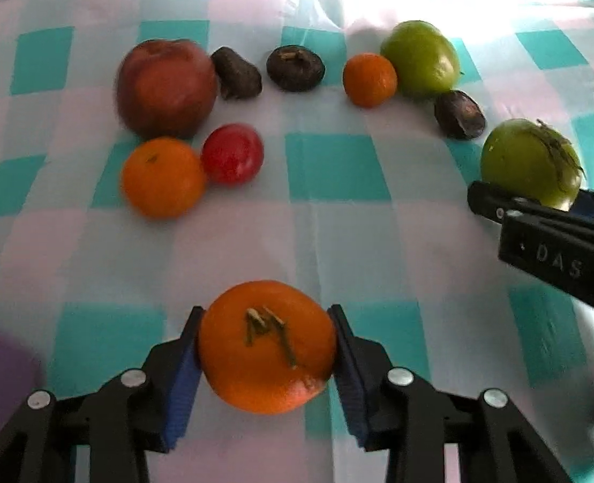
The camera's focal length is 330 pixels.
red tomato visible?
yes
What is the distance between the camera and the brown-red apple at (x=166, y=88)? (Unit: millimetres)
151
